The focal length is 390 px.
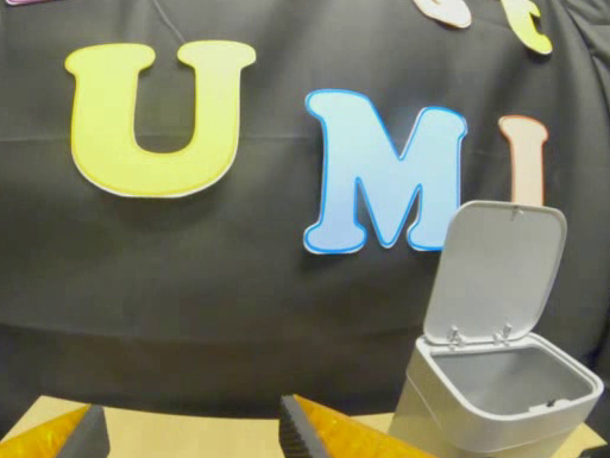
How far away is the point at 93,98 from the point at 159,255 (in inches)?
13.13

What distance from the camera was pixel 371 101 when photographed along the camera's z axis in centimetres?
67.9

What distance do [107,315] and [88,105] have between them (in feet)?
1.39

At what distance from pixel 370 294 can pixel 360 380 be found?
198mm

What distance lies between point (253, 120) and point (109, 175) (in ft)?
0.87

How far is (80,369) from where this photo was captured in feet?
1.86

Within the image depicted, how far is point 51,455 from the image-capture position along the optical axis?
8.0 centimetres

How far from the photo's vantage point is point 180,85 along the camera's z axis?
59.1 cm

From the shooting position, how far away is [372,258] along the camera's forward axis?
0.69 metres

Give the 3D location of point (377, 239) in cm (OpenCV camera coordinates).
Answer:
(13.4, 2.1, 68.8)

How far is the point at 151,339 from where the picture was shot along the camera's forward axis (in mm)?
597

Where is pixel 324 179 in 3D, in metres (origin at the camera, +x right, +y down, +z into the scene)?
(0.036, -0.097, 0.662)

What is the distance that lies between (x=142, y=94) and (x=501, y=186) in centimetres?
75.1

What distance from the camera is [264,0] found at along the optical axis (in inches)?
24.03

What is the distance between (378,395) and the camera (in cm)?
71.5

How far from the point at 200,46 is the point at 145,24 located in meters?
0.12

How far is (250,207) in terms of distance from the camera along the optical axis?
62.7 centimetres

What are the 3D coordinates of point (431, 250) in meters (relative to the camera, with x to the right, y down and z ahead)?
(0.250, 0.044, 0.717)
